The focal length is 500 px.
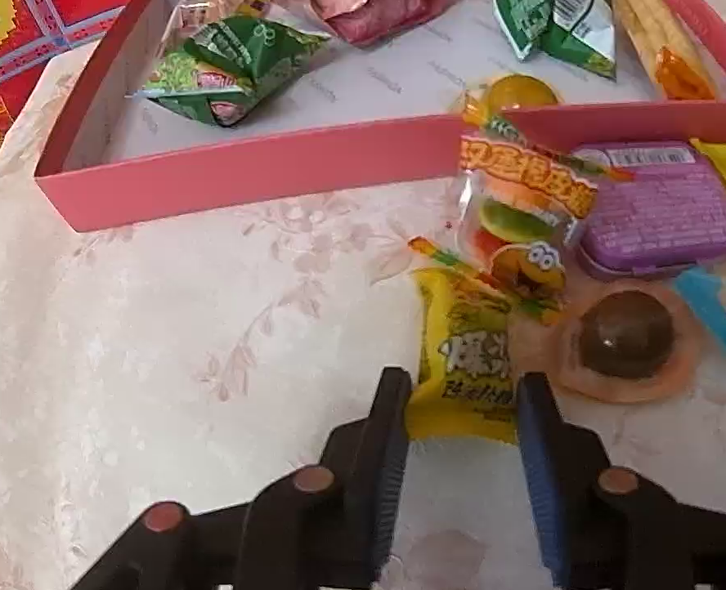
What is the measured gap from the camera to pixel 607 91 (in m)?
0.17

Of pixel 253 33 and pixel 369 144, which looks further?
pixel 253 33

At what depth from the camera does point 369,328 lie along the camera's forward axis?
140mm

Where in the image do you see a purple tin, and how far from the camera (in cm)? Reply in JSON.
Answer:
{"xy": [656, 209], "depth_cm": 12.7}

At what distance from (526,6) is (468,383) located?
0.15m

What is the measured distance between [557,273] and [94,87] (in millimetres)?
204

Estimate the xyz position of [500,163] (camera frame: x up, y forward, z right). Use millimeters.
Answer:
(33, 121, 35)

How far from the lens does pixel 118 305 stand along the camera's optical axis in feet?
0.52

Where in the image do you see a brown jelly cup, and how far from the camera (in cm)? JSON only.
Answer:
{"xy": [623, 340], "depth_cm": 11.5}

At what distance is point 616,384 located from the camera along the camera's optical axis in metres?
0.12

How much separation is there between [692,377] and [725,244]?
0.138ft

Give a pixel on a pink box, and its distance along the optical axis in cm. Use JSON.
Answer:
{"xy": [251, 181], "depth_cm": 15.7}

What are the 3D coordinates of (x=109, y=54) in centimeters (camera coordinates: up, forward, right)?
(10.8, 19.7, -12.7)

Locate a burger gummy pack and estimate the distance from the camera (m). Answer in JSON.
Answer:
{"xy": [521, 213], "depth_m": 0.124}

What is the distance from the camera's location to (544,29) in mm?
174

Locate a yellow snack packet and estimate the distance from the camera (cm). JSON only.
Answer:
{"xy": [459, 360], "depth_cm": 11.1}

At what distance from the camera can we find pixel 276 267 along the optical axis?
0.15 meters

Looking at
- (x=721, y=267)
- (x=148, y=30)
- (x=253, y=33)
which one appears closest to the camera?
(x=721, y=267)

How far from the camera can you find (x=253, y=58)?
0.18 metres

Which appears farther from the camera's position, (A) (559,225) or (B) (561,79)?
(B) (561,79)

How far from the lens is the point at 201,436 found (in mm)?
131

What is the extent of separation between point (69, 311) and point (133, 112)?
0.10 metres
